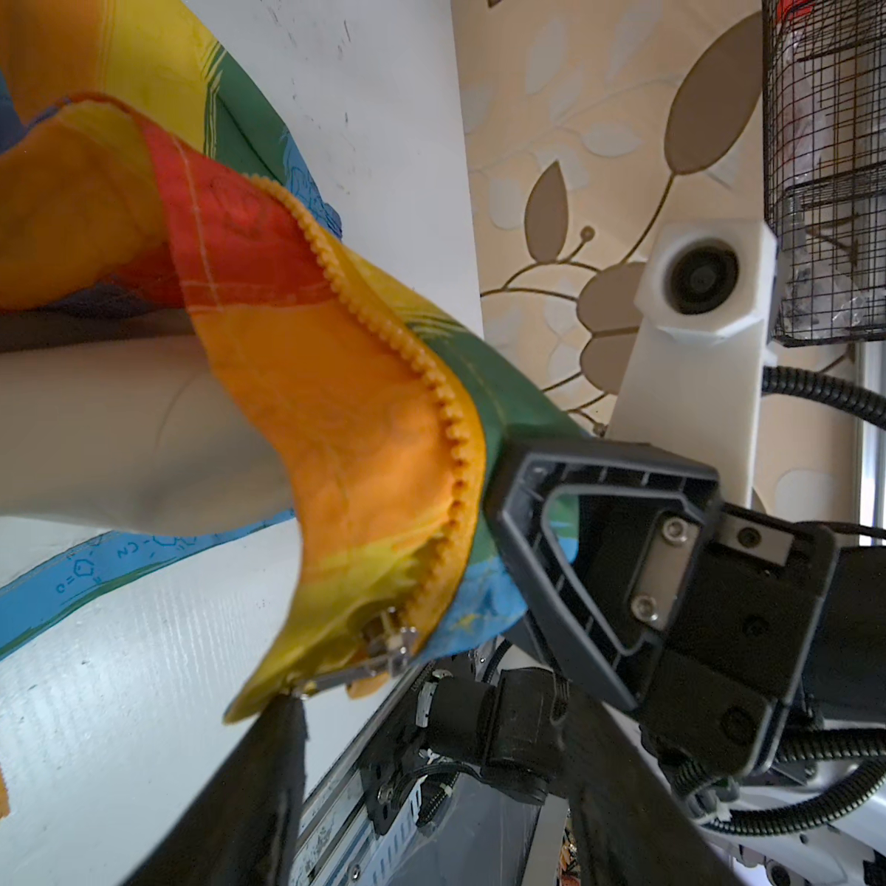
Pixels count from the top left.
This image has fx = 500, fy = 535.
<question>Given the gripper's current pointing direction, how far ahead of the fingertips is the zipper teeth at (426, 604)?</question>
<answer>roughly 0.008 m</answer>
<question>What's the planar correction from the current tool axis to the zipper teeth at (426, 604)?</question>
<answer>0.001 m left, then 0.022 m up</answer>
